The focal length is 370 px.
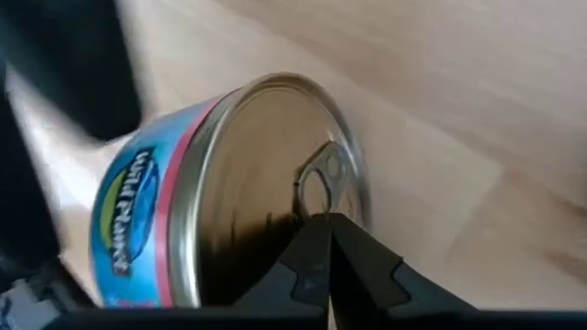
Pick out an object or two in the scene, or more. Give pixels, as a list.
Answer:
- pull ring [324,178]

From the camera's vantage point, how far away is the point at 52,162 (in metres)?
0.249

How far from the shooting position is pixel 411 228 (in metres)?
0.137

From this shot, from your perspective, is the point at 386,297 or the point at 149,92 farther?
the point at 149,92

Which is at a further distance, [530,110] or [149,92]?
[149,92]

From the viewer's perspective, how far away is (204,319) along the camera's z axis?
0.034 meters

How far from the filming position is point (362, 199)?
0.457 feet

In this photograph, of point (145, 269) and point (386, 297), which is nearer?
point (386, 297)

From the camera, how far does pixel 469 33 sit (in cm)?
12.5

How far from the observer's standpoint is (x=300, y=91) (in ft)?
0.381

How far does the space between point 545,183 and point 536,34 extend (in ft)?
0.155

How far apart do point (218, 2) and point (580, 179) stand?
0.528ft

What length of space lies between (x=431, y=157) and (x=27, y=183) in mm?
126

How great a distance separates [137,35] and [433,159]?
0.172 meters

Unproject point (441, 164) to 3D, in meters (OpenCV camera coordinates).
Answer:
(0.053, 0.000, 0.131)

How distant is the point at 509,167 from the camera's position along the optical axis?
4.76 inches

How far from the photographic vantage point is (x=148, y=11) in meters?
0.201

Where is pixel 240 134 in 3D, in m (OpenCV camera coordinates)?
(-0.014, -0.008, 0.096)
